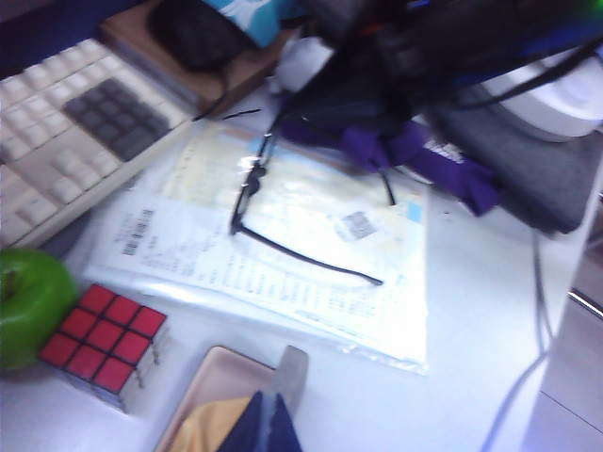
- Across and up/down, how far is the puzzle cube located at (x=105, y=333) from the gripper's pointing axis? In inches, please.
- It's 4.9 inches left and 4.6 inches down in the gripper's frame.
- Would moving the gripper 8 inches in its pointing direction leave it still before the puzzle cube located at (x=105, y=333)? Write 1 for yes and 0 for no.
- 0
